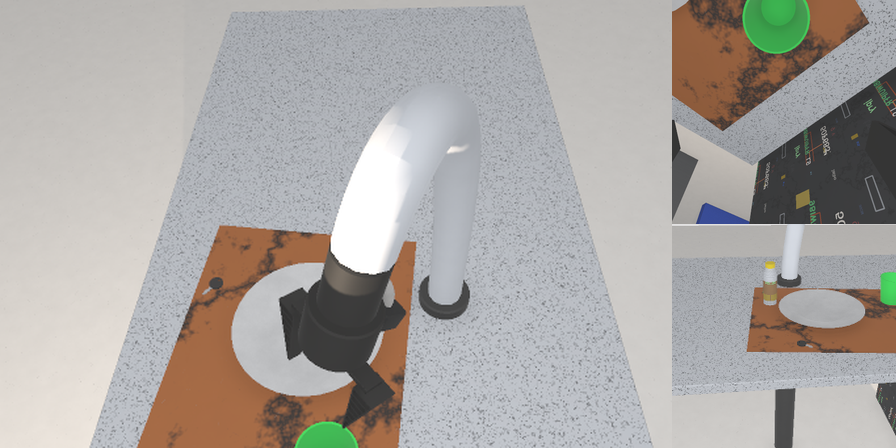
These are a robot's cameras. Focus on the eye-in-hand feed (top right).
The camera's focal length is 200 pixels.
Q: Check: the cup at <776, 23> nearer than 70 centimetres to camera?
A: Yes.
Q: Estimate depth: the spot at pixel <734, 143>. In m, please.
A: About 0.552 metres from the camera.
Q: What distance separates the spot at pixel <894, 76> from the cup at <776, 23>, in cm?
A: Just about 26.5 centimetres.
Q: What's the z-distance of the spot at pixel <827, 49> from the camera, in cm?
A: Looks like 37.9 centimetres.
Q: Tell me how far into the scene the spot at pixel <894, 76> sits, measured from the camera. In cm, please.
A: Roughly 43.1 centimetres.
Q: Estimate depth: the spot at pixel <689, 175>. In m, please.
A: The camera is 1.843 metres from the spot at pixel <689, 175>.
